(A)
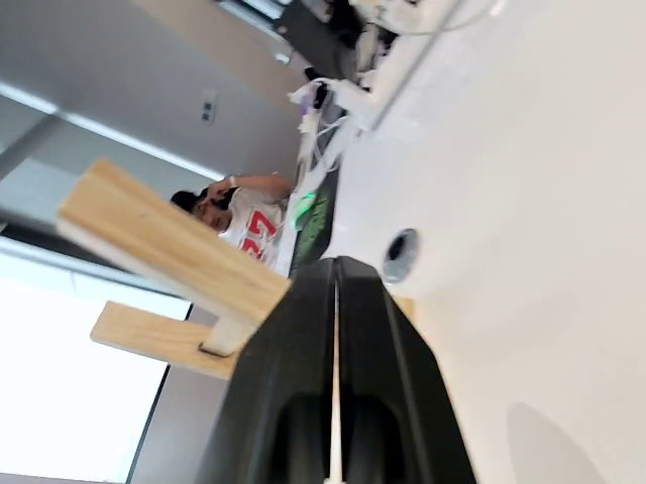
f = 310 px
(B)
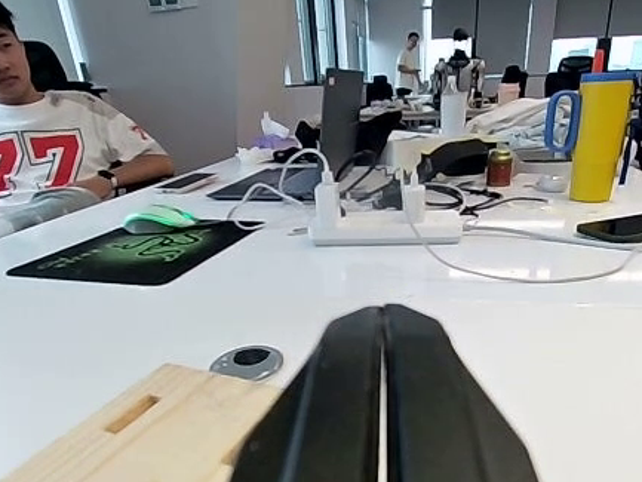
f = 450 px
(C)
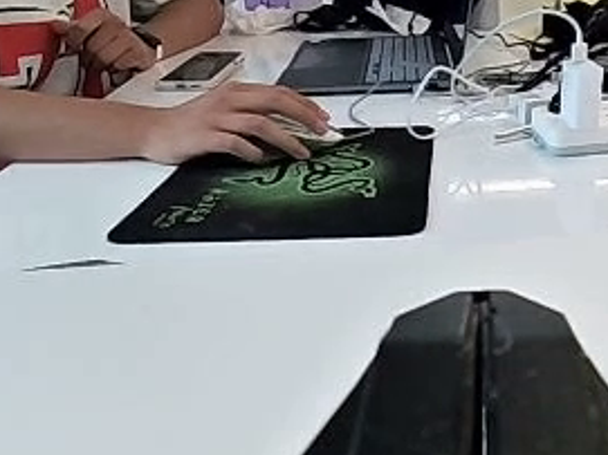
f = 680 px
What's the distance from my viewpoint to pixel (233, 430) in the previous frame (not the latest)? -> The depth is 24.9 cm.
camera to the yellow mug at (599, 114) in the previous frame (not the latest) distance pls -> 71.5 cm or so.
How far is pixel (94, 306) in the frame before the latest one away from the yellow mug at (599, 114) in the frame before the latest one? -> Best guess: 77.2 cm.
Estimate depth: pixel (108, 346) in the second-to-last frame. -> The depth is 41.6 cm.
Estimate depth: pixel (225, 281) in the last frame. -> About 47.9 cm from the camera.
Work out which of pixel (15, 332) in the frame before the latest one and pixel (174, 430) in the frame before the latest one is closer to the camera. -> That's pixel (174, 430) in the frame before the latest one.
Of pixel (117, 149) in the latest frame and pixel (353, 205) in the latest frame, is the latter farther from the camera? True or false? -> False.
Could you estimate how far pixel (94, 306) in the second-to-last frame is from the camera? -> Maybe 51.2 cm.
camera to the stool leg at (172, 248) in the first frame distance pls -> It's 16.3 cm away.
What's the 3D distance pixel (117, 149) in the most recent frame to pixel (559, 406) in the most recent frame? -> I'd say 71.5 cm.
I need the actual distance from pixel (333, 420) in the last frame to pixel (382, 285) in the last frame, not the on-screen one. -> I get 37.7 cm.
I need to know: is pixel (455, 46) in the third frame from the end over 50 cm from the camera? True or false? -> False.
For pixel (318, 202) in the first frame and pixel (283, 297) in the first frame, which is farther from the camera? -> I'd go with pixel (318, 202) in the first frame.
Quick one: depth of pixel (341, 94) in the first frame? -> I'd estimate 48.7 cm.
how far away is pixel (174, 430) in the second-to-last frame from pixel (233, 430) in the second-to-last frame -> I'd say 3.4 cm.
